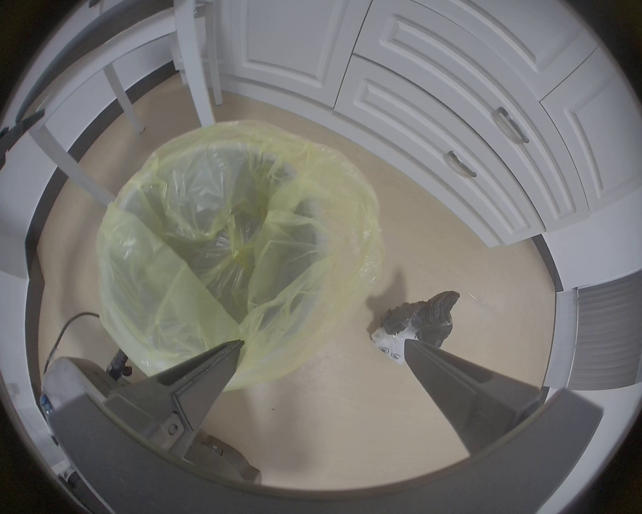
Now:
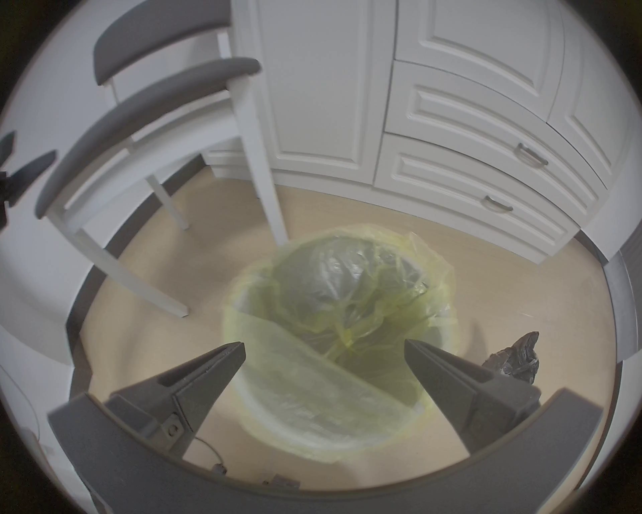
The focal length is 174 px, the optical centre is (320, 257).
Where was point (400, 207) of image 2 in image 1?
[358, 139]
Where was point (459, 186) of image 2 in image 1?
[423, 131]
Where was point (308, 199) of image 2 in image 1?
[266, 112]
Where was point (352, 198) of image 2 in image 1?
[312, 120]
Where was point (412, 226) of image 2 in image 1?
[364, 160]
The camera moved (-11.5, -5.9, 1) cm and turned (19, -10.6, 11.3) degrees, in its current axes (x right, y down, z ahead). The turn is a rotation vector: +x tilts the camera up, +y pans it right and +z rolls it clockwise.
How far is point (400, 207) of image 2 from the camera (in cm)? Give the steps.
Match in image 1: (358, 139)
Lens distortion: too large to triangulate
Estimated depth ≈ 55.8 cm
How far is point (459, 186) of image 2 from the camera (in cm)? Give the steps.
Match in image 1: (423, 131)
Lens distortion: too large to triangulate
Estimated depth ≈ 39.7 cm
